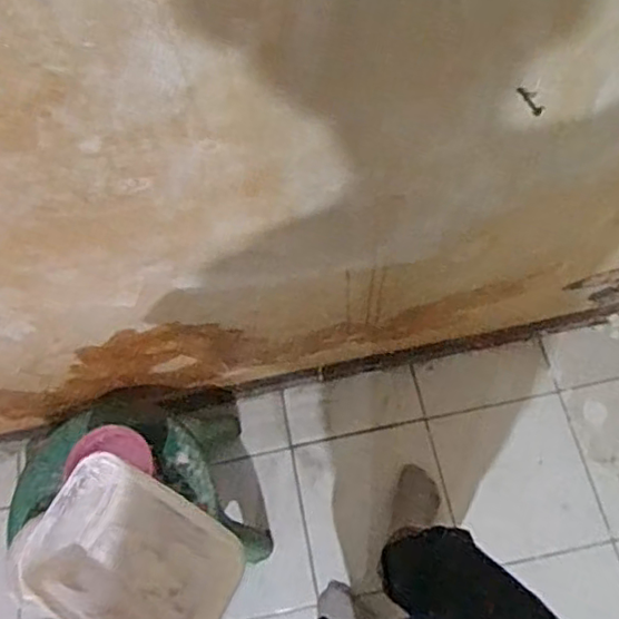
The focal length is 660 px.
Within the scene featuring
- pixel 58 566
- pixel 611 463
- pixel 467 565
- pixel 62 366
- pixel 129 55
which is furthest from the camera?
pixel 611 463

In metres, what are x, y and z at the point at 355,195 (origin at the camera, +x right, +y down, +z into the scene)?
(0.049, -0.126, 0.698)

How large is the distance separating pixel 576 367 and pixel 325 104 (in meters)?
1.16

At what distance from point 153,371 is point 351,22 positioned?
2.929ft

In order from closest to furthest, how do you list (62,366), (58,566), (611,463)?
(58,566), (62,366), (611,463)

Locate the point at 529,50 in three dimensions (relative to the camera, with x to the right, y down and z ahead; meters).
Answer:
(0.179, -0.212, 0.512)

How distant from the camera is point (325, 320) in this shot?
3.722 ft

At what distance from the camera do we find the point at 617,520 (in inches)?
55.28

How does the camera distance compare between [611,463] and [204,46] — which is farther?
[611,463]

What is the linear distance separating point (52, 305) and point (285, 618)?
2.843 ft

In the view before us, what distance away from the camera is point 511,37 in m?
0.49

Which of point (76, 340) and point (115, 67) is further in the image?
point (76, 340)

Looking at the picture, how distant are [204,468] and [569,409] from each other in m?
0.78

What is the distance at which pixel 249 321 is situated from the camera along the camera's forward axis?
40.59 inches

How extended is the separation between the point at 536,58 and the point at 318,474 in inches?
43.73

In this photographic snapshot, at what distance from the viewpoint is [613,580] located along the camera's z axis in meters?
1.38

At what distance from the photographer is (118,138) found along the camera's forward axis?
1.654 feet

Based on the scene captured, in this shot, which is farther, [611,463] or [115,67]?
[611,463]

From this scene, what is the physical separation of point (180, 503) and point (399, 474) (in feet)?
3.01

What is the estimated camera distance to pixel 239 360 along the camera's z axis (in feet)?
4.26

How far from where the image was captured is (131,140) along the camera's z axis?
0.51m

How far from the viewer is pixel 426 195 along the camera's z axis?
0.73 meters

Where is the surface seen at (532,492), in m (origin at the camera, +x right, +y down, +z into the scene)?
(0.454, 0.361, 1.425)
